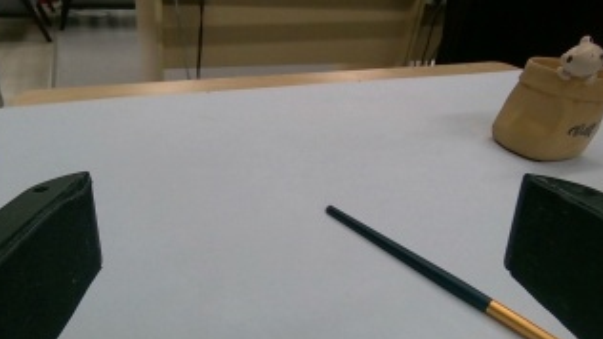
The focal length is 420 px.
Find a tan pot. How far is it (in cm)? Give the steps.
Pixel: (554, 111)
Edge pixels: (516, 86), (598, 129)
Size in pixels = √((598 − 516)² + (129 − 86)²) = 93 px
Real size ≈ 7.6 cm
Distance from the camera = focal length × real size / size in pixels = 420 × 7.6 / 93 = 34.3 cm
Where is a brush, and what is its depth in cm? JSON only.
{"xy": [466, 294], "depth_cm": 21.5}
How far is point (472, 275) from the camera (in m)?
0.235
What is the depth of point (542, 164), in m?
0.365
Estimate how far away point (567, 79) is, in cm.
33.4
